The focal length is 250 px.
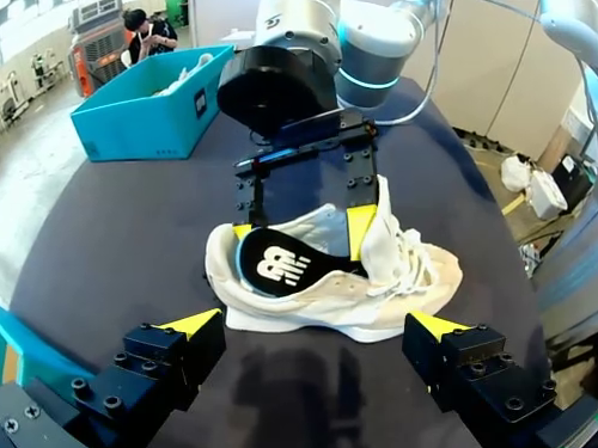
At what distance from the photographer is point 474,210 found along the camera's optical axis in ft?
1.304

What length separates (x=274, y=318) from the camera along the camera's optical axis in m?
0.238

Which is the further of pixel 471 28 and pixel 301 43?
pixel 471 28

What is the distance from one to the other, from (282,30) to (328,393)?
36.7 cm

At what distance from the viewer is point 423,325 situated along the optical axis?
0.087m

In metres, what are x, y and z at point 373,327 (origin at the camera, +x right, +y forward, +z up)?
(0.076, 0.238, -0.108)

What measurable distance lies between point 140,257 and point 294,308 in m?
0.255

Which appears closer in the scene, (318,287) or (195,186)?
(318,287)

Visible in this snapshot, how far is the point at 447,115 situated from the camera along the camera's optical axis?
75.30 inches

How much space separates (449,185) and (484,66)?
6.752ft

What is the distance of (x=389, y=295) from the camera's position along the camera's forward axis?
0.728 feet

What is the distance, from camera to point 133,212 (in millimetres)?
364

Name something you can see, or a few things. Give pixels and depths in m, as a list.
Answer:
- tongue (386, 225): 0.170 m

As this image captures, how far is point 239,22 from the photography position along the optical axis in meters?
1.809

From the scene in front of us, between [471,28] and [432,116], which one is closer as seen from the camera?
[432,116]

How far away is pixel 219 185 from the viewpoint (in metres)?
0.406

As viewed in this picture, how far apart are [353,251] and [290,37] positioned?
0.657 feet

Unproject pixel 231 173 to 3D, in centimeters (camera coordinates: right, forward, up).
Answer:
(-11.8, 42.4, 8.7)
